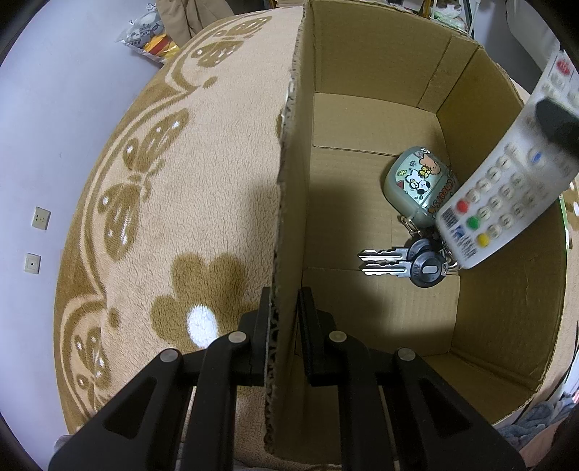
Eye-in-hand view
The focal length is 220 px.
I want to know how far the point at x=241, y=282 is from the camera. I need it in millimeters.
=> About 165mm
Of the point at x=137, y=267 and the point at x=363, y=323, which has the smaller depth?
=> The point at x=363, y=323
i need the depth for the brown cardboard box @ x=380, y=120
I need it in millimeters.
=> About 174mm
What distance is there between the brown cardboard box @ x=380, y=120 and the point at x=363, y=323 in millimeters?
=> About 175mm
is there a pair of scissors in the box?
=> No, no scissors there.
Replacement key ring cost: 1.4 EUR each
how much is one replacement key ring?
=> A replacement key ring costs 1.4 EUR.
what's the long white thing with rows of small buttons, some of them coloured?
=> It's a remote control.
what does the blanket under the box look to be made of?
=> Soft, fuzzy fabric.
